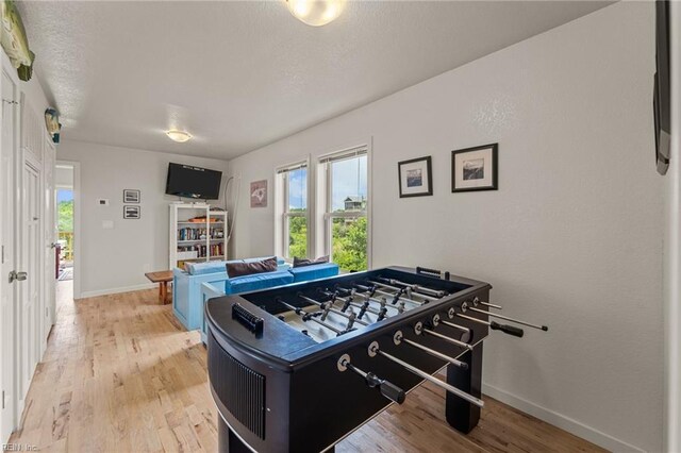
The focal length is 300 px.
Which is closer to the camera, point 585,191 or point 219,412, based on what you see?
point 219,412

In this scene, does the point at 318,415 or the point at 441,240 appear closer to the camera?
the point at 318,415

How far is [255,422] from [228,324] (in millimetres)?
343

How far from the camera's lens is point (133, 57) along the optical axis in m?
2.08

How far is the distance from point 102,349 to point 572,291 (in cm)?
381

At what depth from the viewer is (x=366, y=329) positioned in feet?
3.53

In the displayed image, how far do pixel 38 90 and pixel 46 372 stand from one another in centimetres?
227

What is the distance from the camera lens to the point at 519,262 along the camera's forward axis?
6.41ft

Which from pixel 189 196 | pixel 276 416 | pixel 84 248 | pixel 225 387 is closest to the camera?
pixel 276 416

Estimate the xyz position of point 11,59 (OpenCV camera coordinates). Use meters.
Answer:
(-1.80, -0.92, 1.62)

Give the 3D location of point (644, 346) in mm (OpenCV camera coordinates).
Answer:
(1563, 616, 1524)

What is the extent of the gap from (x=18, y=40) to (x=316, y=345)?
2193 mm

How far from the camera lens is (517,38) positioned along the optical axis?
189cm

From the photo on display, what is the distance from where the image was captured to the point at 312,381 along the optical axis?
89 cm

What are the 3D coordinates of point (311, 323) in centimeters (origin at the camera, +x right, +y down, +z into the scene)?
(-14, 48, 146)

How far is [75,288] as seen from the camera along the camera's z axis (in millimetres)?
4371

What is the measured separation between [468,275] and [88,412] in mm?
2715

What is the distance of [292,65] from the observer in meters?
2.17

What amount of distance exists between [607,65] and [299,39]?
69.1 inches

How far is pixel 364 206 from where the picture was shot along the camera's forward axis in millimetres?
3135

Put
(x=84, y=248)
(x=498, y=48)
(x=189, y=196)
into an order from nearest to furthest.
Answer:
(x=498, y=48) < (x=84, y=248) < (x=189, y=196)

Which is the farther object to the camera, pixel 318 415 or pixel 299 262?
pixel 299 262

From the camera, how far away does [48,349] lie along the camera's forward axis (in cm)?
273
